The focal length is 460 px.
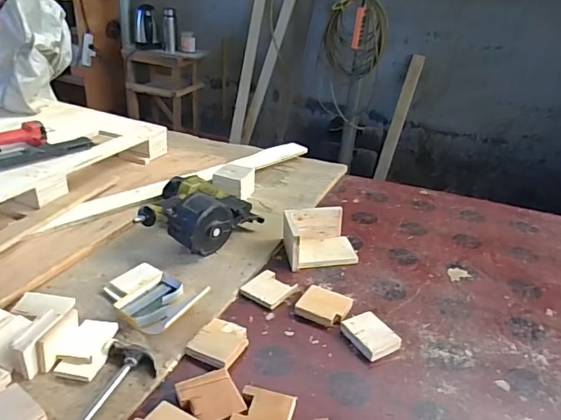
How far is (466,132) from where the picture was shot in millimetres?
2218

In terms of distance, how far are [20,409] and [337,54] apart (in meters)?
1.827

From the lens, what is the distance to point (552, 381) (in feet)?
2.521

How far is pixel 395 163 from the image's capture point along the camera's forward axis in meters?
2.480

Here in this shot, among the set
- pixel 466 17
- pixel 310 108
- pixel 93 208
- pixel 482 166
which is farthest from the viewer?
pixel 310 108

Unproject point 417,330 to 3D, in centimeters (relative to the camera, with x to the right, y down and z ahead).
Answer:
(25.6, 22.6, 86.3)

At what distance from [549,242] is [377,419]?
27.90 inches

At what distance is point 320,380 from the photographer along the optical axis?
29.63 inches

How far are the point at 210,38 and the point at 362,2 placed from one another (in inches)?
37.61

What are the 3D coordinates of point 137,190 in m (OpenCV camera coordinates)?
(-0.374, -0.051, 1.207)

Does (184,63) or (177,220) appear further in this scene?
(184,63)

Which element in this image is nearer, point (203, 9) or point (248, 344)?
point (248, 344)

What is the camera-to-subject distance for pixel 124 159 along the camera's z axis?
139.1 cm

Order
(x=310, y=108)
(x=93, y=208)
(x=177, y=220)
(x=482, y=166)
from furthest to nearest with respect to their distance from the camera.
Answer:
(x=310, y=108) → (x=482, y=166) → (x=93, y=208) → (x=177, y=220)

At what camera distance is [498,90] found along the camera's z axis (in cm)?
202.7

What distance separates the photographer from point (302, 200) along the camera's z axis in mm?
1290

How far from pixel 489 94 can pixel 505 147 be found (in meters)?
0.262

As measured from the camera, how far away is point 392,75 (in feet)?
7.363

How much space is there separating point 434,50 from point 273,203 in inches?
51.77

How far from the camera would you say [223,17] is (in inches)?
94.96

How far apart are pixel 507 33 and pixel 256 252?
5.074ft

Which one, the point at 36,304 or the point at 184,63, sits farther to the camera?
the point at 184,63

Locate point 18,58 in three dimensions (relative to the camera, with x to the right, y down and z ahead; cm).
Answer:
(-80.5, -46.5, 141.4)
